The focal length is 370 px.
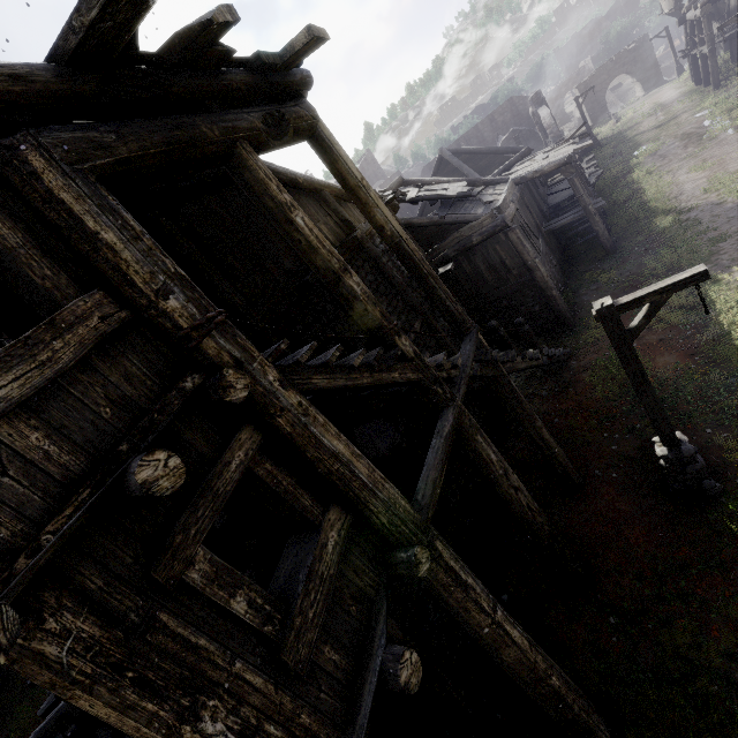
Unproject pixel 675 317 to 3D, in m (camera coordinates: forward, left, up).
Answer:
(11.84, -9.83, 1.65)

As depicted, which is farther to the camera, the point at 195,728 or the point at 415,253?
the point at 415,253

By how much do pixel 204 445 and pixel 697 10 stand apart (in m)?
39.5

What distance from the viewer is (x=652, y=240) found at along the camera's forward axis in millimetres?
16141

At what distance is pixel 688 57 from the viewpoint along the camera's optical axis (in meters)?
29.2

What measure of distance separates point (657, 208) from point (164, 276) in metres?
22.3

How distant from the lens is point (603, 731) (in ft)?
17.9

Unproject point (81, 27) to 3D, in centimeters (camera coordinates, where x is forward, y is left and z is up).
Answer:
(272, 212, 252)

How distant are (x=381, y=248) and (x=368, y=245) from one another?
84 cm

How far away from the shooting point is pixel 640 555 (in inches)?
289

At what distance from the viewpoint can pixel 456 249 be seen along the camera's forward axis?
14891mm

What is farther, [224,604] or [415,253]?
[415,253]

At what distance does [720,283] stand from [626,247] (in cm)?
612

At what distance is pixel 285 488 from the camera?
3.51m

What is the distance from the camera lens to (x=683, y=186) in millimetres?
17609

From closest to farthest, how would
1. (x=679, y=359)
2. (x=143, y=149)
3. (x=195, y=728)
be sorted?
1. (x=195, y=728)
2. (x=143, y=149)
3. (x=679, y=359)

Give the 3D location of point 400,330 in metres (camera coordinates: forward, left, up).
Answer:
(5.60, -0.48, 0.59)

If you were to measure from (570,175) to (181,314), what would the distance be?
18761 millimetres

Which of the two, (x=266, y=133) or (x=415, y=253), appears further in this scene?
(x=415, y=253)

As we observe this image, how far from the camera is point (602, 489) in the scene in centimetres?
889

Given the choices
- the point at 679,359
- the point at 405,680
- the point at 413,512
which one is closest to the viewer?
the point at 405,680

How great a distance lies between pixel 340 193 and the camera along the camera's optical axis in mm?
10000

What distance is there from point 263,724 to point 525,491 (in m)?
5.36
